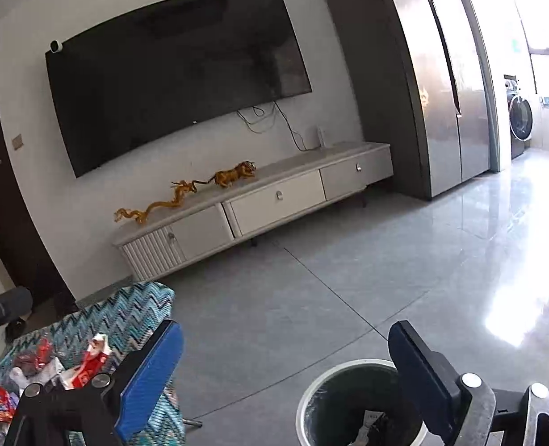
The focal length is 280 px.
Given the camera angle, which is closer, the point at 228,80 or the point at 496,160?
the point at 228,80

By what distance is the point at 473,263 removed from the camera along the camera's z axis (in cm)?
98.0

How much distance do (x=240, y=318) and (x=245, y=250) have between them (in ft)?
2.029

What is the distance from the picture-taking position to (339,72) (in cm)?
176.7

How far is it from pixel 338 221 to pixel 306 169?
38.6 cm

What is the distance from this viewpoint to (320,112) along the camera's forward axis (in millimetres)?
1806

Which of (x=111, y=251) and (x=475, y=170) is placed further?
(x=475, y=170)

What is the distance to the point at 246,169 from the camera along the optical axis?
158.6 cm

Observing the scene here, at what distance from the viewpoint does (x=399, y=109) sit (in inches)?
59.58

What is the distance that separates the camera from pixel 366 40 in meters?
1.461

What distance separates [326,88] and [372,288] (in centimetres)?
142.3

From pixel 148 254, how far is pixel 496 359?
5.239ft

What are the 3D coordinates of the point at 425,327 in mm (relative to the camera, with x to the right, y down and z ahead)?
(517, 347, 790)

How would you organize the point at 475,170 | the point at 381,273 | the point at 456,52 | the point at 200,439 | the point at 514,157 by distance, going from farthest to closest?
the point at 514,157
the point at 475,170
the point at 456,52
the point at 381,273
the point at 200,439

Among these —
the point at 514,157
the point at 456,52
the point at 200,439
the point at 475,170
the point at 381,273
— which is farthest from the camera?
the point at 514,157

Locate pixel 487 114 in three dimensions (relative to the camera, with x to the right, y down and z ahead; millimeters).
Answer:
(1673, -928, 1586)

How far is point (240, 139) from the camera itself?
166.4cm

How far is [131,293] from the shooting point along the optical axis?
22.93 inches

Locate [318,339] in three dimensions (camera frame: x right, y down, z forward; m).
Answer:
(0.152, 0.407, 0.896)

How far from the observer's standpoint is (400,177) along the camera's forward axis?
1.768 meters

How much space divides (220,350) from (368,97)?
1.810 metres

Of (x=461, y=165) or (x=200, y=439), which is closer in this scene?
(x=200, y=439)

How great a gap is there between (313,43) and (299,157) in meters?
0.867
